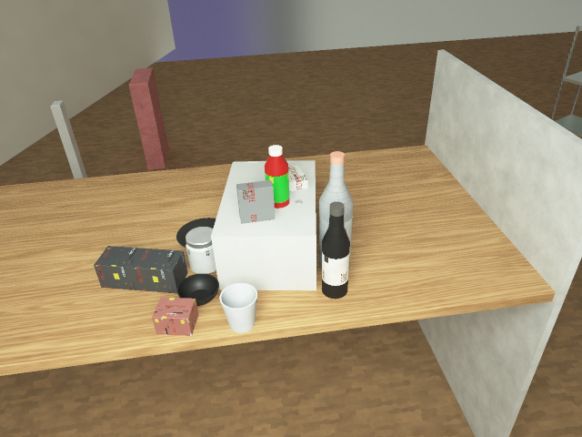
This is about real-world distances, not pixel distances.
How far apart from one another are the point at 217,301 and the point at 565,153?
31.78 inches

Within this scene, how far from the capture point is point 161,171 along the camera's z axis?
5.216 feet

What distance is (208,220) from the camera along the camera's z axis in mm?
1318

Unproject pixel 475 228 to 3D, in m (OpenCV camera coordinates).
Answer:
(0.493, 0.028, 1.268)

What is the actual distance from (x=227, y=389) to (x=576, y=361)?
4.288 feet

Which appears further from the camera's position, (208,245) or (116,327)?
(208,245)

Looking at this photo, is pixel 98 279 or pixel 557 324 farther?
pixel 557 324

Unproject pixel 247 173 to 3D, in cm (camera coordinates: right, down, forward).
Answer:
(-11.3, -11.8, 124.1)

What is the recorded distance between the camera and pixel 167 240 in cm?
126.8

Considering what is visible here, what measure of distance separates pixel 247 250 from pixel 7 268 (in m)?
0.64

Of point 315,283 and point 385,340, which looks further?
point 385,340

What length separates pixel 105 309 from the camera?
1062 mm

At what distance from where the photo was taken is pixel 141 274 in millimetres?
1078

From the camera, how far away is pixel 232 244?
102.5cm

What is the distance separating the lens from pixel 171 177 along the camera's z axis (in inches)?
61.09

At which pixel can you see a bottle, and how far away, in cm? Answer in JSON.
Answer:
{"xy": [336, 254], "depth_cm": 99.5}

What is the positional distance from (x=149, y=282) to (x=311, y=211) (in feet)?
1.33

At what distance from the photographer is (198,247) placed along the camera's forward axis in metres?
1.10

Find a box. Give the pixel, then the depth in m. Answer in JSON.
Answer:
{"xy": [141, 269], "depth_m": 1.069}

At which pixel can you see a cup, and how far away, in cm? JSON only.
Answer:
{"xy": [237, 299], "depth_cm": 101.6}
